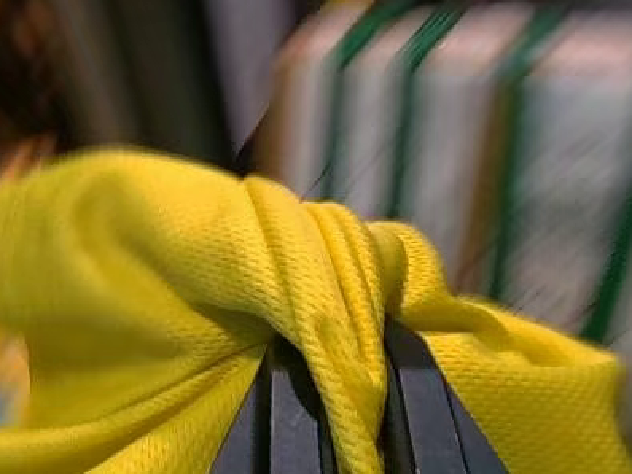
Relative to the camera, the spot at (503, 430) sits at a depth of 0.105 metres.
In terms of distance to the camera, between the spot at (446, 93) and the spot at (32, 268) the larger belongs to the spot at (446, 93).
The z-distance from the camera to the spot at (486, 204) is 0.304 metres.
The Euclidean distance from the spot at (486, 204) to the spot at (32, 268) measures 0.226 metres.
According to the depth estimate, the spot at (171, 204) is 0.105 metres from the camera.
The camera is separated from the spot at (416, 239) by 0.125 metres.
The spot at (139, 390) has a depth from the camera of 0.113 metres.
